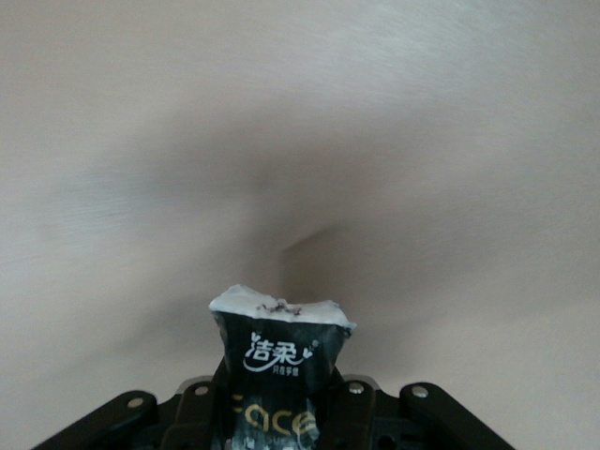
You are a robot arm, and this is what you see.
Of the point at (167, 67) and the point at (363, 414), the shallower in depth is the point at (363, 414).
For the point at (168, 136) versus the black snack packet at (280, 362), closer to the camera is the black snack packet at (280, 362).
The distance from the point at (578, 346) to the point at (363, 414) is 129 millimetres.
